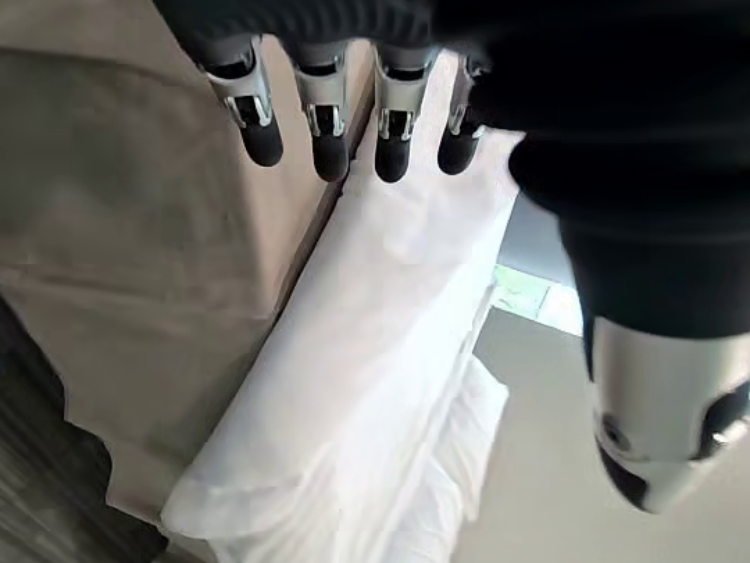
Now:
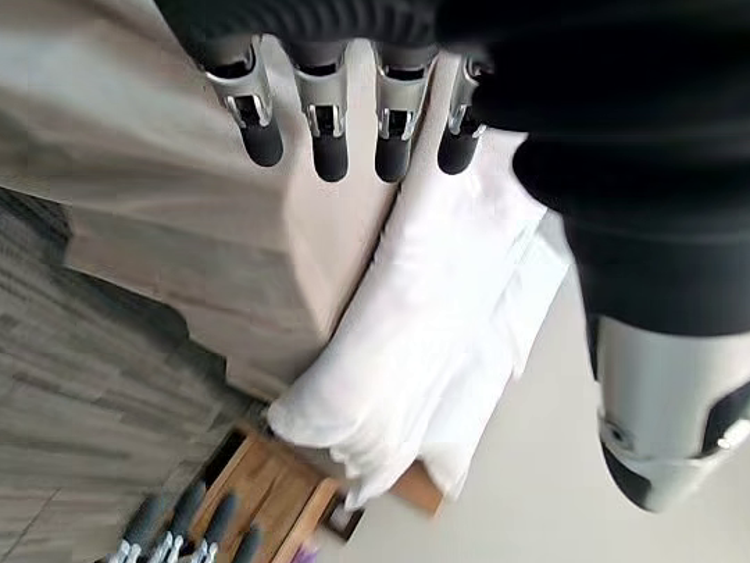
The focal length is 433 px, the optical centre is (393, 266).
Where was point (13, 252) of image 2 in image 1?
out of view
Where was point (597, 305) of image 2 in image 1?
on the gripper
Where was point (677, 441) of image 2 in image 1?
on the gripper
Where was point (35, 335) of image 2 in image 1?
out of view
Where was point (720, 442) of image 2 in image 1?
on the gripper
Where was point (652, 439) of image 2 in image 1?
on the gripper
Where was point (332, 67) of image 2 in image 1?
on the gripper
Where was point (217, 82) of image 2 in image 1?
on the gripper
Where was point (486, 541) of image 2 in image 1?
out of view
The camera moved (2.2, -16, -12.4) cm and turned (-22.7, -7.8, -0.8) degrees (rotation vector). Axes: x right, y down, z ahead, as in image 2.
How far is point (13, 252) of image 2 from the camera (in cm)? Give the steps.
Match in image 1: out of view, so can't triangulate
Estimated depth: about 61.2 cm
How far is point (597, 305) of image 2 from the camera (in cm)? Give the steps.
Match in image 1: it moves with the camera, so can't triangulate
Estimated depth: about 6.9 cm
